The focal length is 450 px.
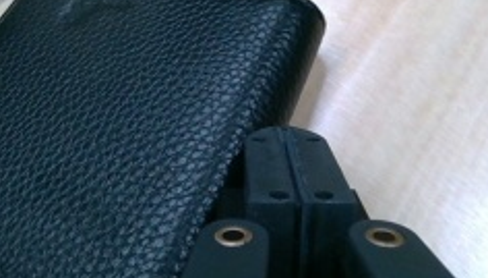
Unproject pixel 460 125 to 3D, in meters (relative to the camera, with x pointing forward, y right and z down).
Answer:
(0.122, 0.059, -0.004)

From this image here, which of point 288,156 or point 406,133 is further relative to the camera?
point 406,133

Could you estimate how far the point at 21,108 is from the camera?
0.105m

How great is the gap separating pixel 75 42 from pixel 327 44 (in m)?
0.074

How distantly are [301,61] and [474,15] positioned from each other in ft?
0.231

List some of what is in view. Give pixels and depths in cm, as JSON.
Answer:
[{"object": "black leather wallet", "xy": [77, 202], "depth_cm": 9.2}]

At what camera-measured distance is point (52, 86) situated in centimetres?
10.7

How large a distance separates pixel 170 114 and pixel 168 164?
0.46 inches

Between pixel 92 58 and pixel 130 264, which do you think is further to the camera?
pixel 92 58

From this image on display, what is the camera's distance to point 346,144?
0.405 feet

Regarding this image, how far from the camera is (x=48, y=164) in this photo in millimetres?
97

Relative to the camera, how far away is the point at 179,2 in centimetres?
11.6

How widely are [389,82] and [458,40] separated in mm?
26

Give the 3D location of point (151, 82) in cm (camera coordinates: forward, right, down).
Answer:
(10.2, -2.1, -1.3)

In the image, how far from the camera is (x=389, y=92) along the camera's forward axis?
130 mm

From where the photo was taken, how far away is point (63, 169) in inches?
3.76

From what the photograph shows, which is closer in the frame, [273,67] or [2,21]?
[273,67]

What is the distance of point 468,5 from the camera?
0.142 m
